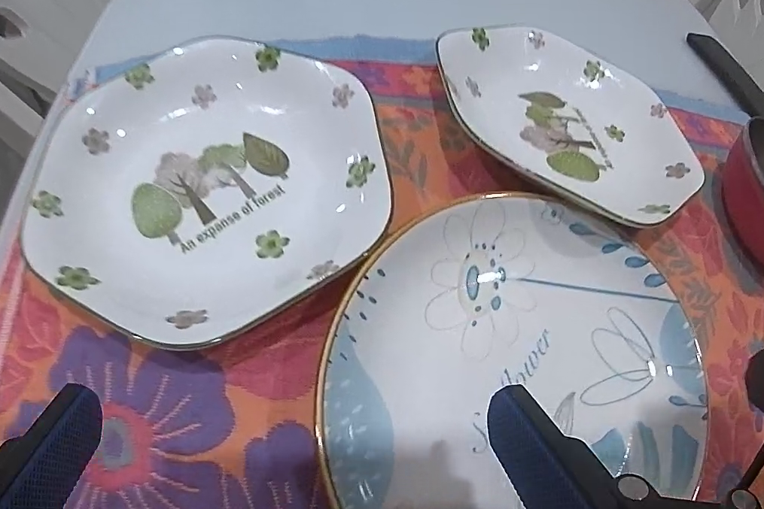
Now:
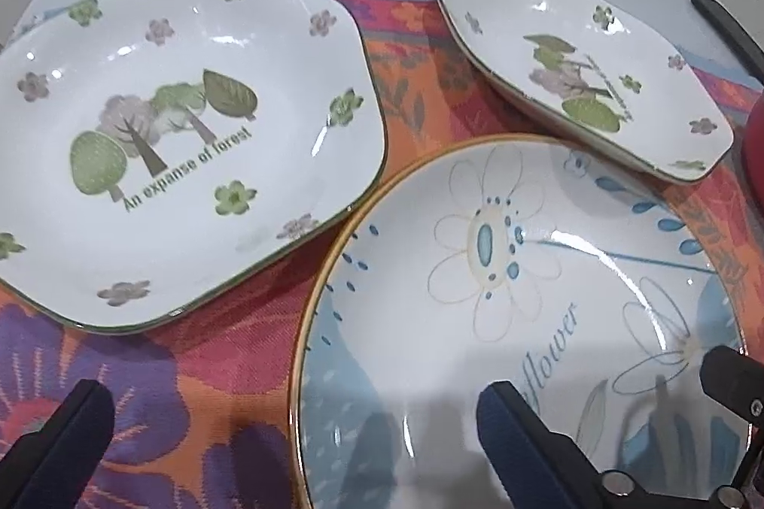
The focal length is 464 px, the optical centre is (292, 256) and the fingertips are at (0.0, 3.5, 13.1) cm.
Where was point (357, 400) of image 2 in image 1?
[367, 403]
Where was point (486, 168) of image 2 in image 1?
[474, 220]
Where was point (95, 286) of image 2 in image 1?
[163, 313]
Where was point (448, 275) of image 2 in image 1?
[441, 307]
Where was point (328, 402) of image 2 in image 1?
[344, 404]
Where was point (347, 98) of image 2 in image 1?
[362, 163]
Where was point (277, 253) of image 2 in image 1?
[306, 291]
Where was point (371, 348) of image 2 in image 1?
[378, 363]
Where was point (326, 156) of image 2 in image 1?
[345, 211]
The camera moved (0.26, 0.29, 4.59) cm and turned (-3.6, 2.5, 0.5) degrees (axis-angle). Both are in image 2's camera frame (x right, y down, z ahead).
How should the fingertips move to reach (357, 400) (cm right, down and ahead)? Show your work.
Same point in image 1: (367, 403)
Lens distortion: too large to triangulate
Estimated depth ≈ 14.1 cm
Right of the camera ≈ 2.1 cm
Down from the camera ≈ 4.6 cm
From the fingertips = (right, down, depth) - fingertips = (2.1, 4.6, 14.1) - (0.0, 3.5, 13.1) = (2.1, 1.1, 1.0) cm
Is that point where the fingertips would close? maybe
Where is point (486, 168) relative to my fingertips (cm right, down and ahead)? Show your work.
Same point in image 1: (474, 220)
Lens distortion: too large to triangulate
Estimated depth ≈ 16.7 cm
Right of the camera ≈ 7.6 cm
Down from the camera ≈ -3.5 cm
From the fingertips = (right, down, depth) - fingertips = (7.6, -3.5, 16.7) - (0.0, 3.5, 13.1) = (7.6, -7.0, 3.6) cm
Is that point where the fingertips would close? no
